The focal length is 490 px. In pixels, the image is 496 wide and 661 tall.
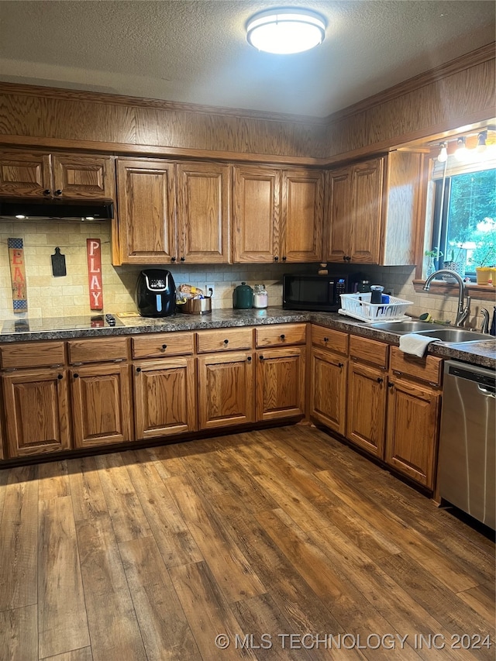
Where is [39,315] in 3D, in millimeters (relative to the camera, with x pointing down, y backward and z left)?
(-116, -3633, 1557)

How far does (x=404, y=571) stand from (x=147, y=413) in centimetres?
194

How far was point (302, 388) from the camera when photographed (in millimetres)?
3865

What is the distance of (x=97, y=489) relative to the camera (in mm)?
2912

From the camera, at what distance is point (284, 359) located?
375cm

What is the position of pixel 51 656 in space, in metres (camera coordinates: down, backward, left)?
(1.15, -1.71, 0.69)

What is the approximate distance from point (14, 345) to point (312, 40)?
2.41 m

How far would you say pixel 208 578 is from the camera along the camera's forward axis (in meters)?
2.12

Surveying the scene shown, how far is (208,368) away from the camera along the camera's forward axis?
353 centimetres

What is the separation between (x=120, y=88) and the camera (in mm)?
3188

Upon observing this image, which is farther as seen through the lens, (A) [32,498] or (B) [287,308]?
(B) [287,308]

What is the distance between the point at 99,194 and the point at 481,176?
8.48 feet

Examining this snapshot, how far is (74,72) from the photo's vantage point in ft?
9.49

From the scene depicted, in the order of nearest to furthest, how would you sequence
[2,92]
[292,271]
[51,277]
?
[2,92] < [51,277] < [292,271]

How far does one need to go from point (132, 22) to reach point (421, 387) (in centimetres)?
237

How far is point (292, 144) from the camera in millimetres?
3867

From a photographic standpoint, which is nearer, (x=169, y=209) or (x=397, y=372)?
(x=397, y=372)

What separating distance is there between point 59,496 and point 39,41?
96.8 inches

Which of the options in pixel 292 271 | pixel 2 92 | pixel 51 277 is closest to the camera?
pixel 2 92

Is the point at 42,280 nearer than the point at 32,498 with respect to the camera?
No

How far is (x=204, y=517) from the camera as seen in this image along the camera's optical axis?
8.52 ft

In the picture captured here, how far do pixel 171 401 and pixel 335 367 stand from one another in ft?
3.95

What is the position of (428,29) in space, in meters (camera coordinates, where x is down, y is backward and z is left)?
(-1.43, -2.31, -0.86)
